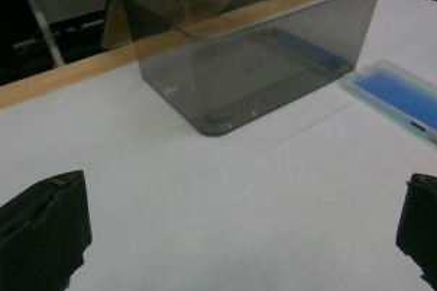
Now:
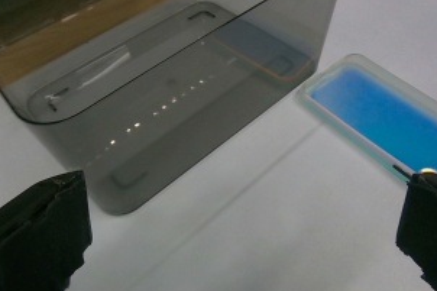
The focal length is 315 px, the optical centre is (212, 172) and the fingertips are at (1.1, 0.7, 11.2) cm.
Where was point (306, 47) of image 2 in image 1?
[346, 55]
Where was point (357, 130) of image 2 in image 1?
[387, 102]
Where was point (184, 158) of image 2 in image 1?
[259, 107]
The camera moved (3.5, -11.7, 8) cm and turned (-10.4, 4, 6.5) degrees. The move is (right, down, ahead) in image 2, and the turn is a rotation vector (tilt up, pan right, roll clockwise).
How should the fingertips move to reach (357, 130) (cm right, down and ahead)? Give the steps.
In image 1: (387, 102)
Lens distortion: small
Without the rotation = (387, 102) rotated by (10.4, -4, -6.5) degrees = (357, 23)
Parallax in y = 23 - 130 = -107 px
Pixels from centre = 23 - 172 = -149 px
Depth = (focal length × move down - pixels from centre × move ahead) / parallax = (315 × (-11.7) - (-149) × 8) / (-107) = (-3685.5 - (-1192)) / (-107) = -2493.5 / (-107) = 23.3 cm
Right of the camera = (x - centre x) × depth / focal length = (357 - 212) × 23.3 / 315 = 10.7 cm
Down from the camera = (y - centre y) × depth / focal length = (130 - 172) × 23.3 / 315 = -3.1 cm
From the fingertips = (right, down, depth) - fingertips = (10.7, -3.1, 23.3) - (1.1, 0.7, 11.2) = (9.6, -3.8, 12.1) cm
Between the fingers? no
